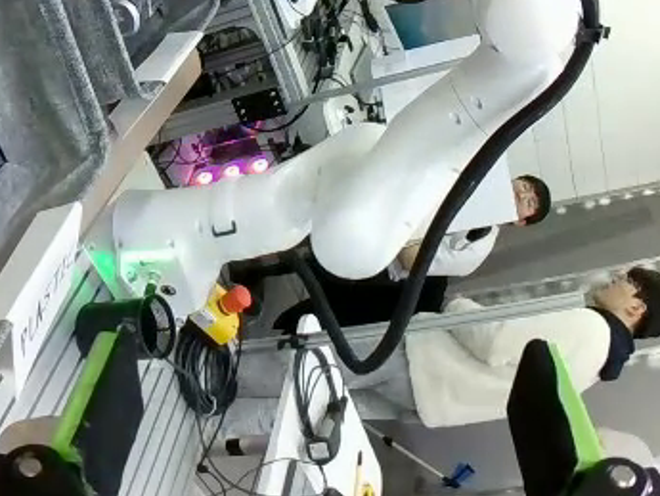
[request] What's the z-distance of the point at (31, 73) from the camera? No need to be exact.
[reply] About 20 inches.
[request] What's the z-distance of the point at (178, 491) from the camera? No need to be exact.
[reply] About 39 inches.
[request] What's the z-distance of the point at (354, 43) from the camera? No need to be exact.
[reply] About 89 inches.
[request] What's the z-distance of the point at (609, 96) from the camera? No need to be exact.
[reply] About 139 inches.
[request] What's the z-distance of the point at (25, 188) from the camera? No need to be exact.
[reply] About 21 inches.
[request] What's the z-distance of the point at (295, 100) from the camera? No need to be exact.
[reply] About 80 inches.
